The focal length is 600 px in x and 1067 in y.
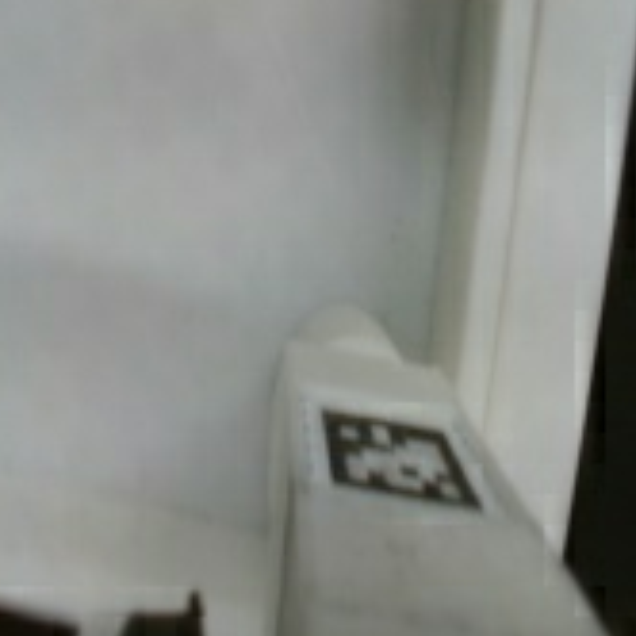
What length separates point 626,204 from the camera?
14.8 centimetres

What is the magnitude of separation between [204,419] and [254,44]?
5.1cm

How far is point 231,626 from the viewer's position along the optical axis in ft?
0.419

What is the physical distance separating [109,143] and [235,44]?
0.100 ft

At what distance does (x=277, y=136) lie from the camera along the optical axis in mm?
141

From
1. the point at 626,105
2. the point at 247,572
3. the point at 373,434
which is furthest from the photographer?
the point at 247,572

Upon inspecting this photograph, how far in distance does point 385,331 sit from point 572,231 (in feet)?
0.149

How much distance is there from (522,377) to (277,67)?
0.067 m

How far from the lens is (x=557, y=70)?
4.58 inches

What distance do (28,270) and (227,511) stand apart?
5.4cm

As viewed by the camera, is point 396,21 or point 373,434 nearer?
point 373,434

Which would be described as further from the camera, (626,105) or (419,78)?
(419,78)

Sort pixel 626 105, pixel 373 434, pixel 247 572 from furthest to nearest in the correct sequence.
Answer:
1. pixel 247 572
2. pixel 626 105
3. pixel 373 434

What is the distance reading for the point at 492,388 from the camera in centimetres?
12.2

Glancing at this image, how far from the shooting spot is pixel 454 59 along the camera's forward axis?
141mm

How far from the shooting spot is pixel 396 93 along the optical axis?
141mm

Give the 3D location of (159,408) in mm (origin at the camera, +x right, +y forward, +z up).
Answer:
(-37, 146, -12)

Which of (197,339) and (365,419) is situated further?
(197,339)

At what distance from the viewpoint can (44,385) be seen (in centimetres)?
14.3

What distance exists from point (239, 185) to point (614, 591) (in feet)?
0.383

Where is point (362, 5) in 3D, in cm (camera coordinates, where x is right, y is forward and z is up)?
(1.0, 13.9, 4.0)

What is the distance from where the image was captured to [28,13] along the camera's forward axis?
135mm

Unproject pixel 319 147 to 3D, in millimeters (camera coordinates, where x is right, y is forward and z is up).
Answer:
(0, 142, 22)
